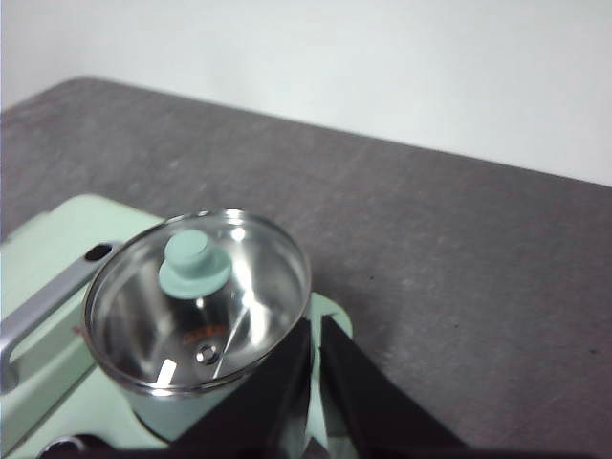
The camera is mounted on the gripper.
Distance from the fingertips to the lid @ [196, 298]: 7.3 inches.
